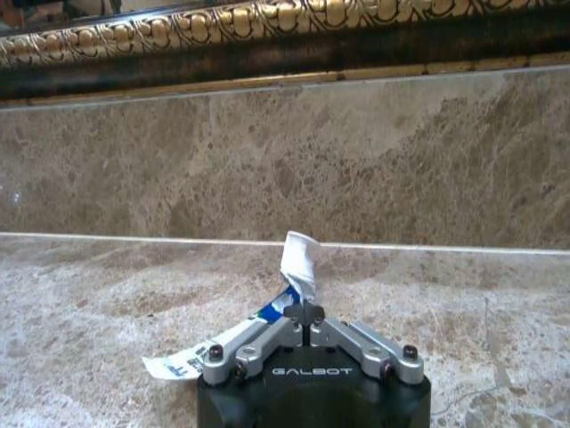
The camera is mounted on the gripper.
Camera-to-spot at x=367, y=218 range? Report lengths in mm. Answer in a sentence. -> In this image, the depth of the spot at x=367, y=218 is roughly 284 mm.
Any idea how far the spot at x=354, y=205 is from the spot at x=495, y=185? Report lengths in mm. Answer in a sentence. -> Taking depth into account, the spot at x=354, y=205 and the spot at x=495, y=185 are 122 mm apart.
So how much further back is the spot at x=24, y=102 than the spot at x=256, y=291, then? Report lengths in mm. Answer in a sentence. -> The depth offset of the spot at x=24, y=102 relative to the spot at x=256, y=291 is 73 mm.
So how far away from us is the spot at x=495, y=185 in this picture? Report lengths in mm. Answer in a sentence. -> The distance between the lens and the spot at x=495, y=185 is 252 mm.
